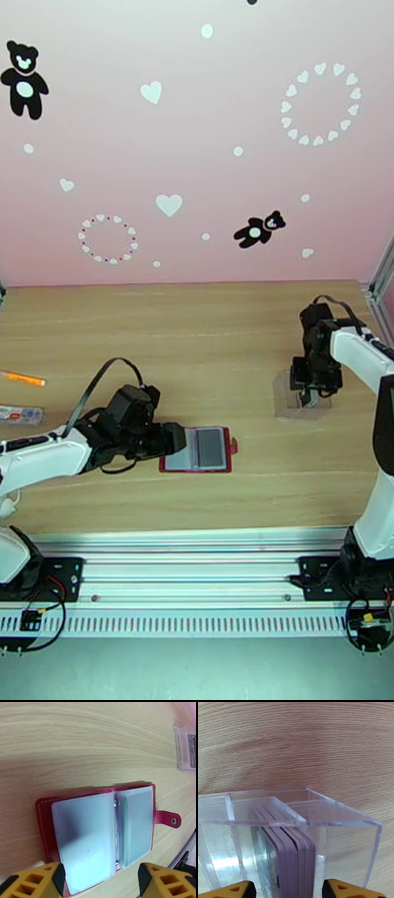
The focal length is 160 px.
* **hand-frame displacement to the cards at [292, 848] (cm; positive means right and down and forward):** [+0, -4, -1]
